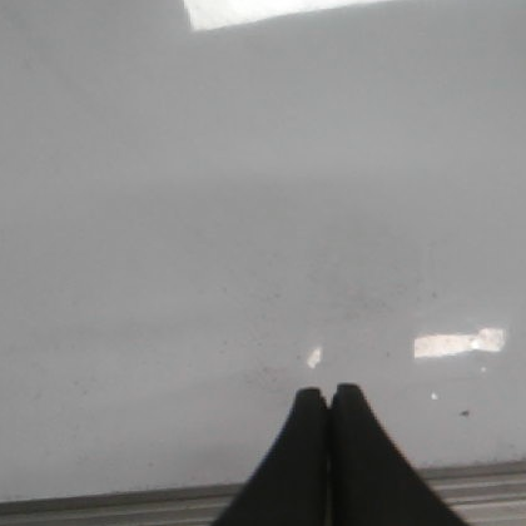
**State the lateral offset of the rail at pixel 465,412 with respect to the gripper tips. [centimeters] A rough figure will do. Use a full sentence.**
To be in line with the rail at pixel 465,412, the fingertips should slide 3 cm to the right.

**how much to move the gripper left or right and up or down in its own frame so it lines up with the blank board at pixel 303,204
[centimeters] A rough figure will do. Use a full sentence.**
To center the blank board at pixel 303,204 on the tool axis, the gripper moves 1 cm to the left and 3 cm up.

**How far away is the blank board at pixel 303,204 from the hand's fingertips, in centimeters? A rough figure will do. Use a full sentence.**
Right now, the blank board at pixel 303,204 is 6 cm from the gripper tips.

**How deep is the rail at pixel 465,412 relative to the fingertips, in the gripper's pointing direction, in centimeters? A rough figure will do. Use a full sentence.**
The approach-axis offset between the TCP and the rail at pixel 465,412 is 3 cm.

